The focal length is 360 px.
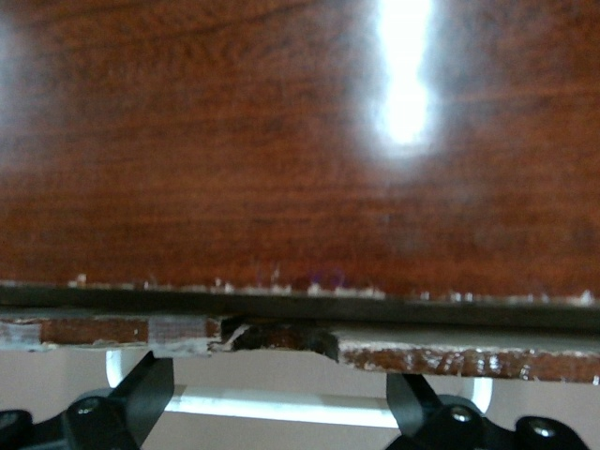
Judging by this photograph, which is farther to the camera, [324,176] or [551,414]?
[551,414]

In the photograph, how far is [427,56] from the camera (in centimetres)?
10.2

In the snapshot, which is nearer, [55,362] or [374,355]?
[374,355]

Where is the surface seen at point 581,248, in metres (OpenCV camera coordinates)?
(0.072, 0.005, 0.093)

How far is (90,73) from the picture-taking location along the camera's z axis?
0.11m

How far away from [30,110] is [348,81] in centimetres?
10.2

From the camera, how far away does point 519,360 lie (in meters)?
0.10

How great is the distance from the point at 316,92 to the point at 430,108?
0.03 m

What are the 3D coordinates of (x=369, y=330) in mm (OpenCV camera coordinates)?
(20, 30, 106)

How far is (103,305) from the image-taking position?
11.9 centimetres

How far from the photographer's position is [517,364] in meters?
0.10

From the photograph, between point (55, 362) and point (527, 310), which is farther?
point (55, 362)

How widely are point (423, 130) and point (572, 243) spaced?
48 mm

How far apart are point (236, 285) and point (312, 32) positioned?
0.254 feet

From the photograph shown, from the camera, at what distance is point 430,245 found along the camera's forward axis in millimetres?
98

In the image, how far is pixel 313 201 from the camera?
4.03 inches

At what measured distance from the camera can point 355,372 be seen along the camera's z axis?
0.30 meters

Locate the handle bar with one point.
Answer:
(281, 405)
